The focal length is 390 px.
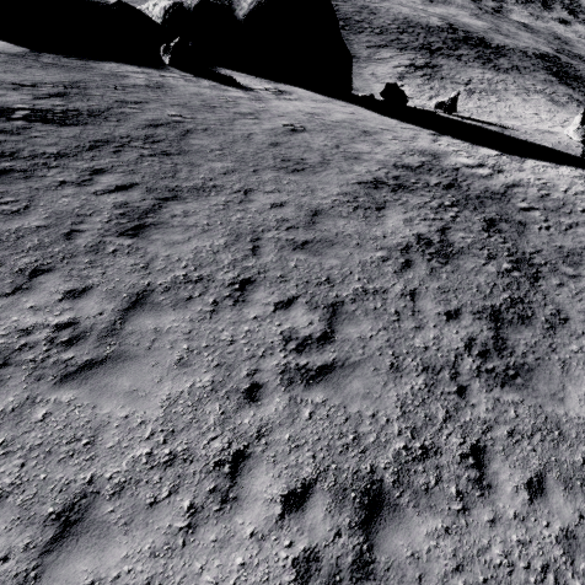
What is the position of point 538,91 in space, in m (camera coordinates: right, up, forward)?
(34.45, 27.94, 53.62)

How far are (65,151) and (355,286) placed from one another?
9.19 meters

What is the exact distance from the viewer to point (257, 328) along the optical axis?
8.11 meters

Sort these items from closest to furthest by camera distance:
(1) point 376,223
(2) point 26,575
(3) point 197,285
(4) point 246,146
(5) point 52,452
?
(2) point 26,575 < (5) point 52,452 < (3) point 197,285 < (1) point 376,223 < (4) point 246,146

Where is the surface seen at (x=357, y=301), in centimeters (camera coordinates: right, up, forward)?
(154, -23, 912)

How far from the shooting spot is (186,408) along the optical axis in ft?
21.6

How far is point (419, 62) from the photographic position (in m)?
55.4

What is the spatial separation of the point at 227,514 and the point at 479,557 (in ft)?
12.1

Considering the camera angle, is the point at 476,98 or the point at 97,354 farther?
the point at 476,98

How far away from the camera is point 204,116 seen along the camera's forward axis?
15598mm

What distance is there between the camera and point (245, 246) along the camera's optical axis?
1006 centimetres

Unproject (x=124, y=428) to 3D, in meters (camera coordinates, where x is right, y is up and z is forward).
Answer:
(-2.58, -2.12, 6.23)

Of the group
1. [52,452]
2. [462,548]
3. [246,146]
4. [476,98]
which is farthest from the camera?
[476,98]

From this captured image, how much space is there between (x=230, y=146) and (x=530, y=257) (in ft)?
34.4

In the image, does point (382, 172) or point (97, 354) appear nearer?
point (97, 354)

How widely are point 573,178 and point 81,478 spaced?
2178 cm

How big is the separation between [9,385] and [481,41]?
285 feet

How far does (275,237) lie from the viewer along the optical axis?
414 inches

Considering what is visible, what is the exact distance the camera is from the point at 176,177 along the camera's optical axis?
1196 centimetres

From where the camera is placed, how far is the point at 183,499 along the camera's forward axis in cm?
554

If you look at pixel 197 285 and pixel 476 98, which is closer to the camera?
pixel 197 285

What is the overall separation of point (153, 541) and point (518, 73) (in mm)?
75829

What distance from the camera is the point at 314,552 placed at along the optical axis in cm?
518
